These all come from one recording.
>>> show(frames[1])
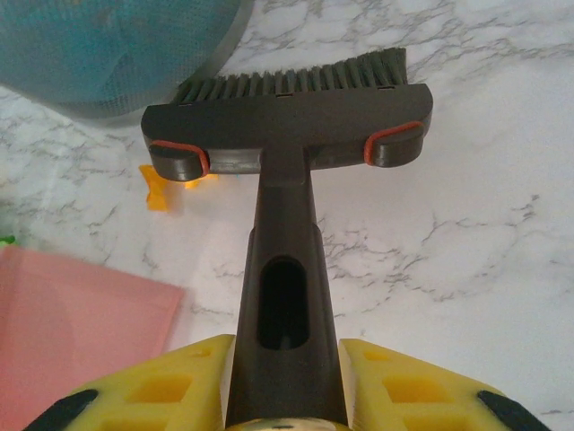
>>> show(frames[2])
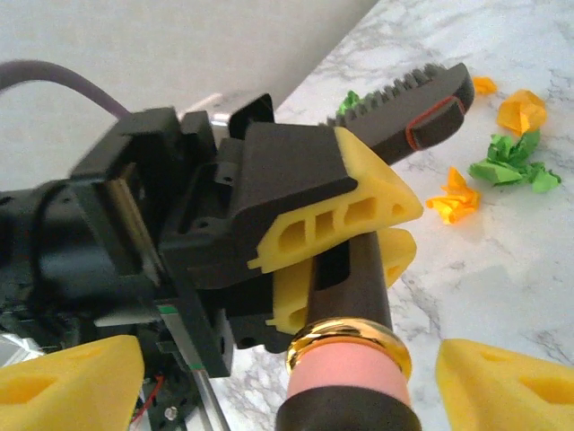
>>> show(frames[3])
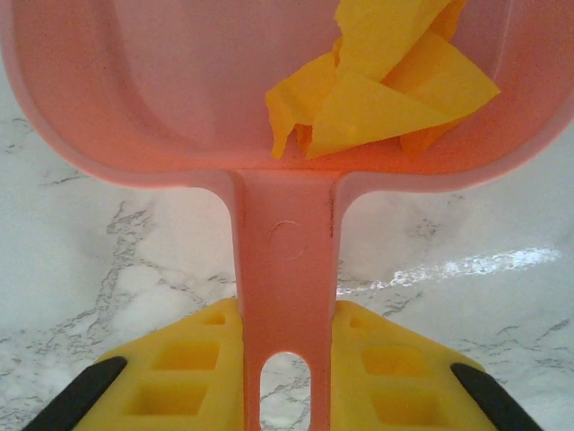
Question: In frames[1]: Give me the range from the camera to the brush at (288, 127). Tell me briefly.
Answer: 15.4 cm or so.

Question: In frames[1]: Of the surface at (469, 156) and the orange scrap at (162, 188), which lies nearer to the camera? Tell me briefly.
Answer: The surface at (469, 156) is in front.

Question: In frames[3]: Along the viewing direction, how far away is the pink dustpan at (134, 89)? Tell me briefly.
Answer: 11.2 cm or so.

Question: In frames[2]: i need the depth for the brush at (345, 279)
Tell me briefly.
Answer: Depth: 9.9 cm.

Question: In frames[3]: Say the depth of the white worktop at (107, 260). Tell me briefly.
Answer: Estimated at 13.0 cm.

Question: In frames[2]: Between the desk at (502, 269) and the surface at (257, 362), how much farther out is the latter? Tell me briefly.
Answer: Around 8.8 cm deeper.

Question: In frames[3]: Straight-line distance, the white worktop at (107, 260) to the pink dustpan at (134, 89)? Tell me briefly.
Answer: Somewhere around 6.3 cm.

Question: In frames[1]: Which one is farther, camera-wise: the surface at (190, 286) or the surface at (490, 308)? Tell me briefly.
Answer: The surface at (190, 286), I'd say.

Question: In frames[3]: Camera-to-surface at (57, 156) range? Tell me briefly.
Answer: Depth: 12.2 cm.

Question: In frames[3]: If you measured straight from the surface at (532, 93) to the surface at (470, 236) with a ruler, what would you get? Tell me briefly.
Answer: It comes to 4.7 cm.

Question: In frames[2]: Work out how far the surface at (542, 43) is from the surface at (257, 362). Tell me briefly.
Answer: Roughly 49.5 cm in a straight line.

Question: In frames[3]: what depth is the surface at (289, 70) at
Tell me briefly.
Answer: Its depth is about 10.9 cm.

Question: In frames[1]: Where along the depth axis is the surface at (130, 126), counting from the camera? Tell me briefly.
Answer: It's about 27.1 cm away.

